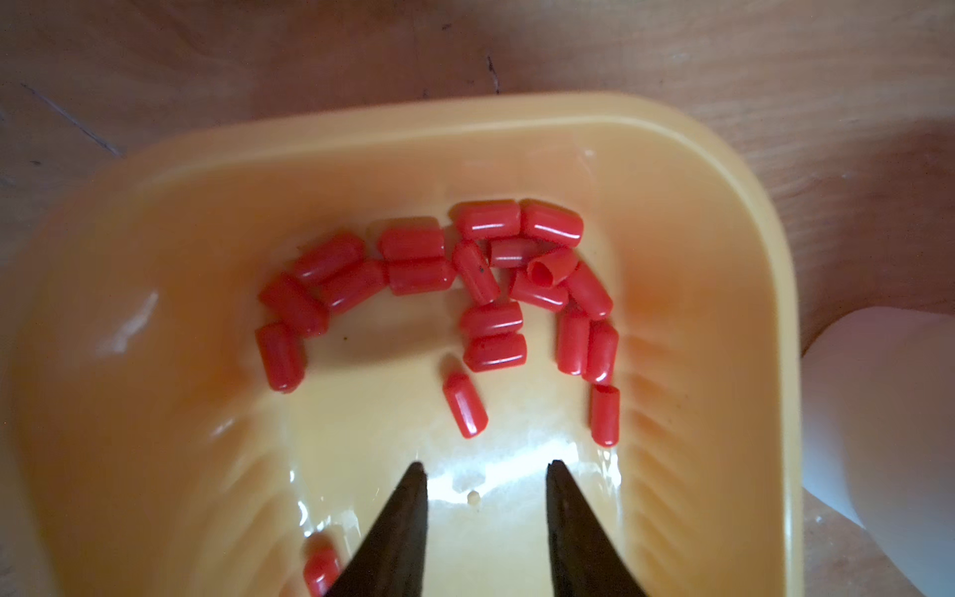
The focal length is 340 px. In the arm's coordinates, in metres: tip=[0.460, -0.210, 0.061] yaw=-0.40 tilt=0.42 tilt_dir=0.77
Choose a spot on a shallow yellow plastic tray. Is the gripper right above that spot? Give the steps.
Shallow yellow plastic tray: pixel (184, 473)
Going straight down, the gripper lands at: (468, 421)
Gap right in the image ≈ -0.081 m
Gap up in the image ≈ 0.005 m (measured in the arm's xy plane; from this camera angle, the point appears below the landing spot)
Image right, in the arm's axes = (cos(yaw), sin(yaw)) = (cos(-0.40), sin(-0.40)) = (0.921, -0.389)
Image up, in the arm's axes = (-sin(yaw), cos(yaw)) = (0.389, 0.921)
Move = gap right × image right + gap up × image up = -0.081 × (0.921, -0.389) + 0.005 × (0.389, 0.921) = (-0.073, 0.036) m
New position = tip + move = (0.460, -0.210) + (-0.073, 0.036) = (0.387, -0.174) m
Length of the move = √((-0.073)² + 0.036²) = 0.081 m
Lined up (within 0.02 m)? 0.081 ≥ 0.02, so no
